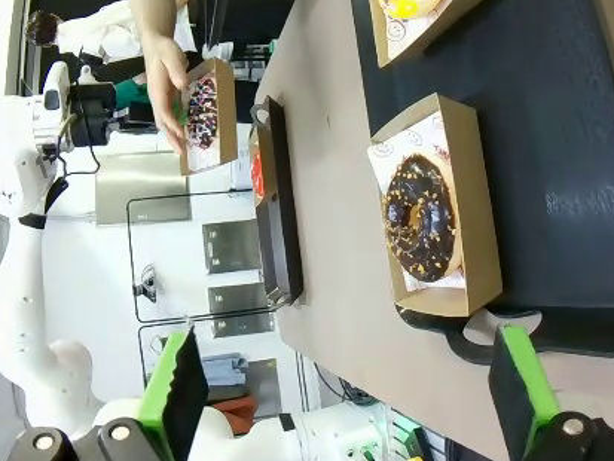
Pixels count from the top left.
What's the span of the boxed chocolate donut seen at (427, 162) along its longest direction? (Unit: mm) 146
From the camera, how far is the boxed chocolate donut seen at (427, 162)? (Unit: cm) 35.9
